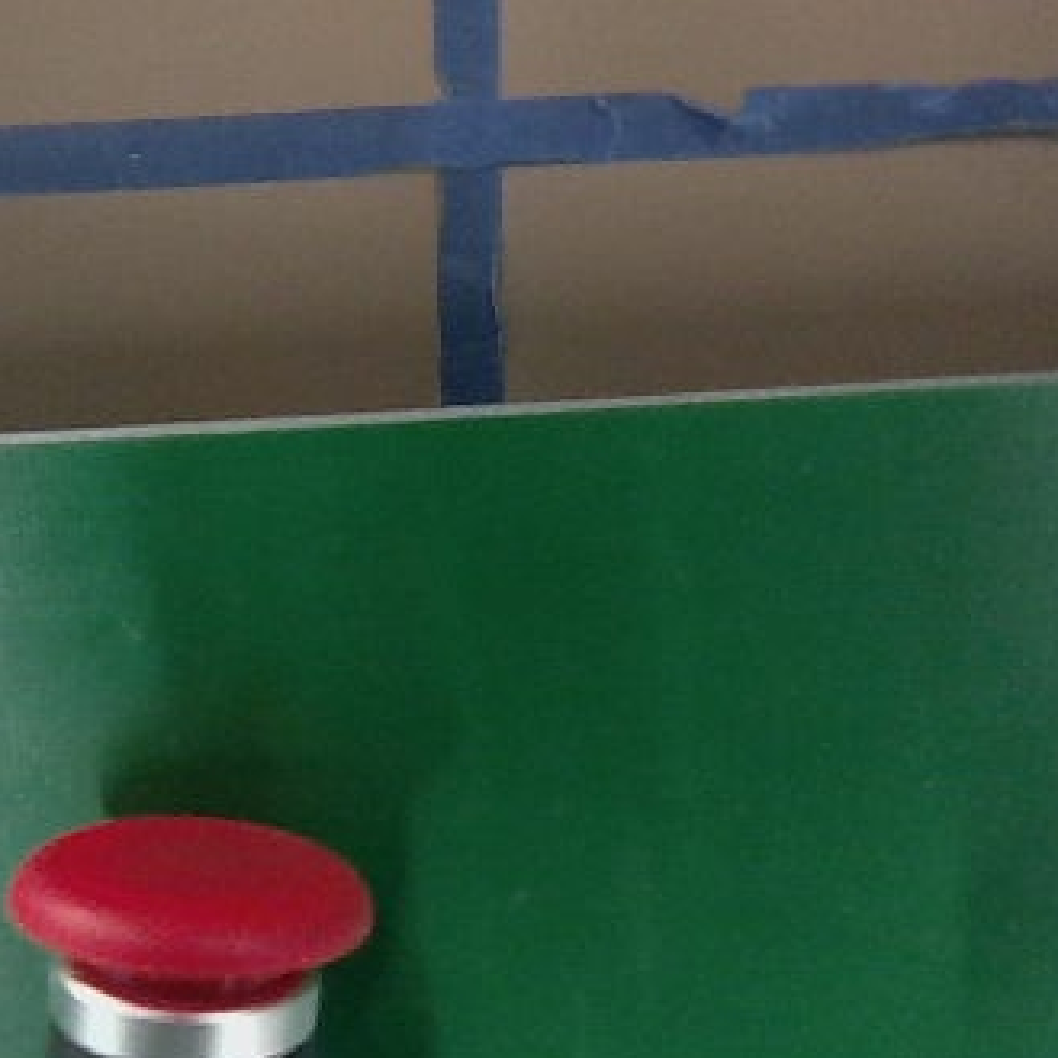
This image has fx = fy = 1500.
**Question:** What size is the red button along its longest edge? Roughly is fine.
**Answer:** 4cm

